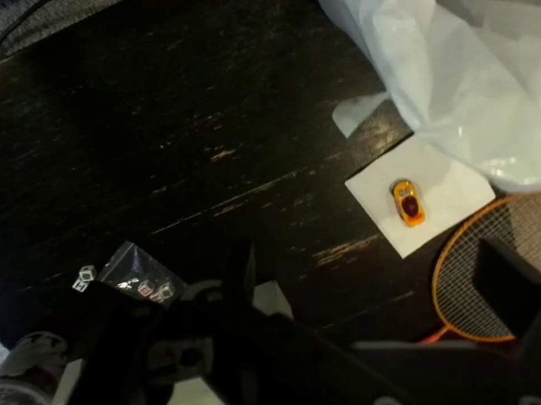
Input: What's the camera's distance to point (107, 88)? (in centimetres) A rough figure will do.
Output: Approx. 51 centimetres.
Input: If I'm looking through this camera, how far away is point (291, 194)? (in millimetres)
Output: Approx. 585 millimetres.
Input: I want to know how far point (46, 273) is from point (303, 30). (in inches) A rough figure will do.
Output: Approx. 20 inches.
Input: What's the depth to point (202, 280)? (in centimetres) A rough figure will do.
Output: Approx. 64 centimetres.
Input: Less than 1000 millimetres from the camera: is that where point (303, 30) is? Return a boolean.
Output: True
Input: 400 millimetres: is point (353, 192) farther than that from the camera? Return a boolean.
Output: True
